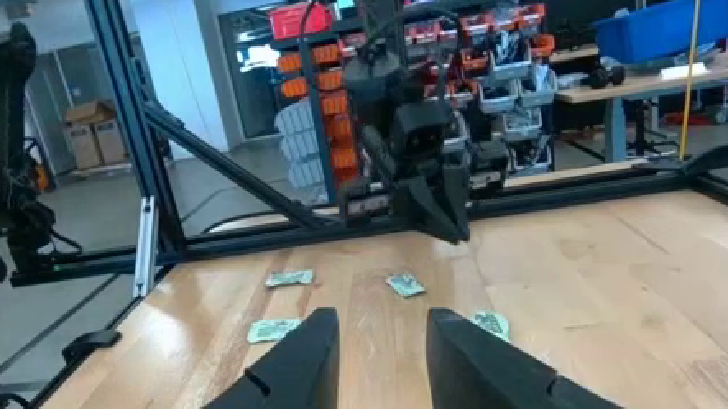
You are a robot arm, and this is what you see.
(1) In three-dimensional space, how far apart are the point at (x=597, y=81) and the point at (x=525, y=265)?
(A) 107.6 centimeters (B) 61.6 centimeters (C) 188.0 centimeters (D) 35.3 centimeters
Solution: C
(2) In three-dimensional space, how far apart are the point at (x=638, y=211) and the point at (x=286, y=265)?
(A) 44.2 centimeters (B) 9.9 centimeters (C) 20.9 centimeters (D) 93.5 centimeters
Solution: A
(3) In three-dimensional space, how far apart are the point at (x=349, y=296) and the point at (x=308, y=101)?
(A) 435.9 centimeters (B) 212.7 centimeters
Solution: B
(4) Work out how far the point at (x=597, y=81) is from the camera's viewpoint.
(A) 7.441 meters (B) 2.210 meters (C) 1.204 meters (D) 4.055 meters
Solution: B
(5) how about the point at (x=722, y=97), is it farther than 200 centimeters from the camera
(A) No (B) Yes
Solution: B
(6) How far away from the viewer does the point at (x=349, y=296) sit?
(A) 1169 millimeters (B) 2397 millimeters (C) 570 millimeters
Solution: C
